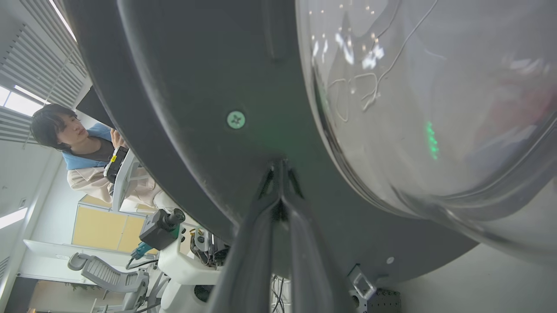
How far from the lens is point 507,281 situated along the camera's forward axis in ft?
1.287

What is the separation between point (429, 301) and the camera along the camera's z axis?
19.52 inches

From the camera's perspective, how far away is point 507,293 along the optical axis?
0.386m

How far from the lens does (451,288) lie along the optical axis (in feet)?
1.530

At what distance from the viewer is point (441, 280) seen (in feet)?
1.605

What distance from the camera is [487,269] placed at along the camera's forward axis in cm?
42.4
